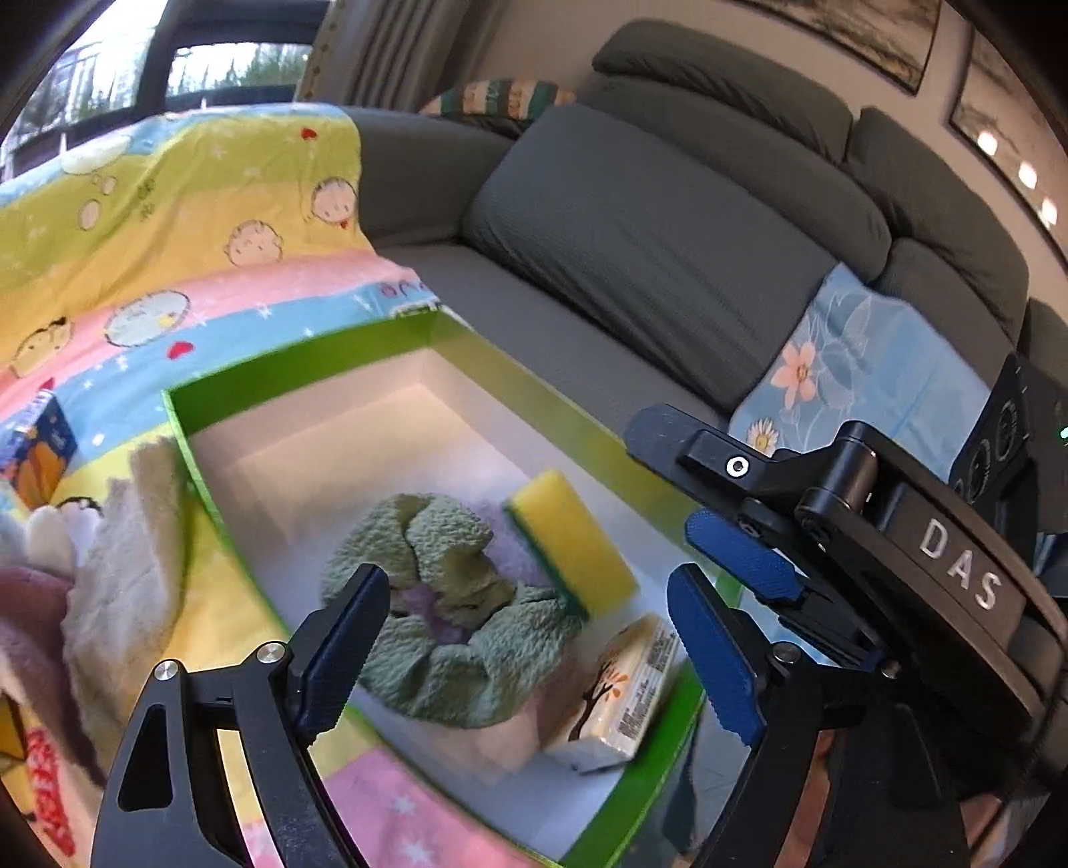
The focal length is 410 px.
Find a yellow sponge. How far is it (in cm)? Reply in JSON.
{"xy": [569, 555], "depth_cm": 16.3}
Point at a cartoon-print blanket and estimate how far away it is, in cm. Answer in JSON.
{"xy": [862, 356], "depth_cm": 43.5}
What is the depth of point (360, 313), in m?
0.358
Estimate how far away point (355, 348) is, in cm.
23.6
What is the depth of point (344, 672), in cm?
7.8
